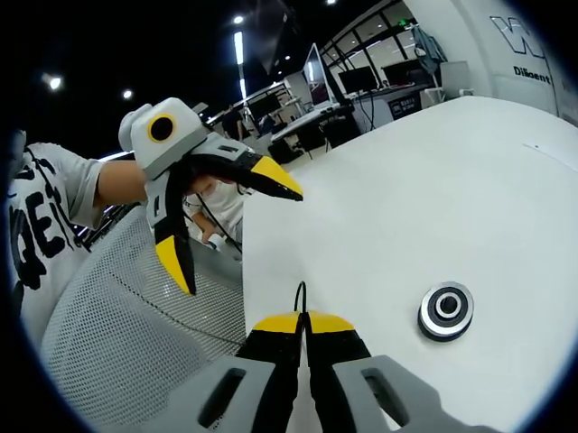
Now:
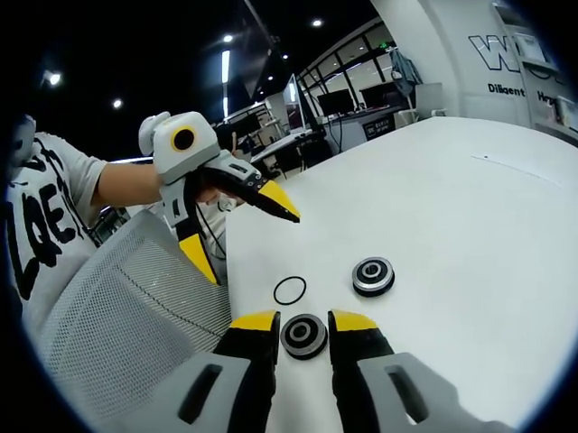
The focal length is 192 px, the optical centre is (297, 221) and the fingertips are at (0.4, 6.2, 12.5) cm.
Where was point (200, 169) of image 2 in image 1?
[186, 157]
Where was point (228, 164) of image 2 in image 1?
[216, 147]
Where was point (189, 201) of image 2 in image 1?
[172, 197]
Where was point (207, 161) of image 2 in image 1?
[193, 148]
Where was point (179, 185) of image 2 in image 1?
[163, 179]
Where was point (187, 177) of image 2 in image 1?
[171, 169]
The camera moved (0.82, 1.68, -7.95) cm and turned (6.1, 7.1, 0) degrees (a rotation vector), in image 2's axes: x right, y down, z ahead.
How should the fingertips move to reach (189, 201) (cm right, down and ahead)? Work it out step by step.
Match in image 1: (172, 197)
Lens distortion: too large to triangulate
Depth ≈ 17.4 cm
Right of the camera ≈ -11.2 cm
Down from the camera ≈ -2.1 cm
Offset = (right, down, depth) − fingertips = (-11.2, -2.1, 17.4) − (0.4, 6.2, 12.5) = (-11.6, -8.3, 4.9) cm
Would closing now pinch that exact spot? no
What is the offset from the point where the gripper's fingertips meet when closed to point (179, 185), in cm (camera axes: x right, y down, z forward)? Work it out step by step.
Match in image 1: (163, 179)
Lens distortion: too large to triangulate
Depth ≈ 17.6 cm
Right of the camera ≈ -12.8 cm
Down from the camera ≈ -3.9 cm
Offset = (right, down, depth) − fingertips = (-12.8, -3.9, 17.6) − (0.4, 6.2, 12.5) = (-13.2, -10.1, 5.1) cm
Would closing now pinch that exact spot? no
